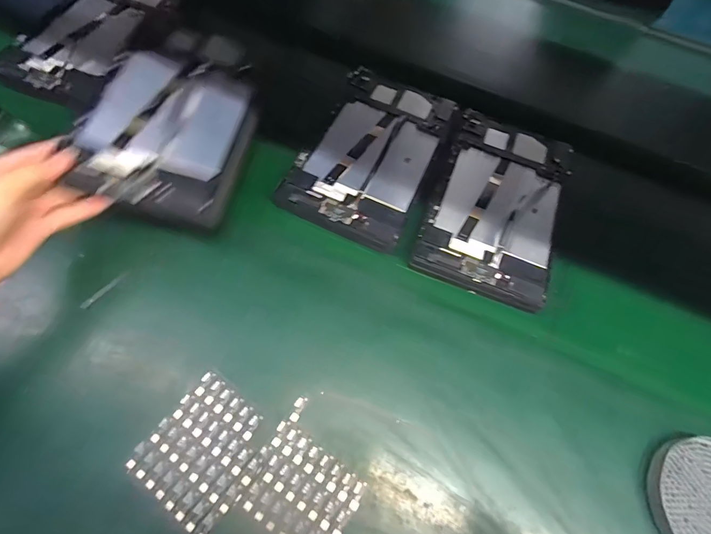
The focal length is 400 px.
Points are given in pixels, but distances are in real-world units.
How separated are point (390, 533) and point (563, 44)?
3.092 feet

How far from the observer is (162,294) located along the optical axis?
0.42 meters

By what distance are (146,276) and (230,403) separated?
0.517 ft

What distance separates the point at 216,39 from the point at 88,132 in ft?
0.59

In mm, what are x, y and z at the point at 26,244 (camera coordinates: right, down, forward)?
(-294, -21, 361)

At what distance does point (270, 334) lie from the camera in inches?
19.01

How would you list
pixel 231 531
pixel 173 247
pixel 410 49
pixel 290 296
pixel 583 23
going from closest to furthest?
1. pixel 231 531
2. pixel 173 247
3. pixel 290 296
4. pixel 583 23
5. pixel 410 49

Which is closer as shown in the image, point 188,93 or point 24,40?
point 188,93

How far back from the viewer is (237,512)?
1.123 feet

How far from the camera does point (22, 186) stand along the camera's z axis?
34.3 cm

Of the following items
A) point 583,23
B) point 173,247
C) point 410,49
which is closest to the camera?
point 173,247

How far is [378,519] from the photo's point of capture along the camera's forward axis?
348mm

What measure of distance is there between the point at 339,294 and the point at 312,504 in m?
0.23

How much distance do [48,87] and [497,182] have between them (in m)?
0.57

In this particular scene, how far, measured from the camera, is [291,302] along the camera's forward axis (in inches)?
19.32

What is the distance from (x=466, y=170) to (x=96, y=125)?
412 mm

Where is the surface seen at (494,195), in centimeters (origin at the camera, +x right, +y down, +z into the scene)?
(16.9, -8.7, 47.6)

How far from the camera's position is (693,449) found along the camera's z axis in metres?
0.38

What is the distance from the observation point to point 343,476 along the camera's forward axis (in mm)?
358

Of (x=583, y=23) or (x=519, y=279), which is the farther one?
(x=583, y=23)

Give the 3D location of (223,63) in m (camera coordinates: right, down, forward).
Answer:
(-0.153, -0.239, 0.459)

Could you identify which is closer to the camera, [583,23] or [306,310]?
[306,310]

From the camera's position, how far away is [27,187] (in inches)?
13.63
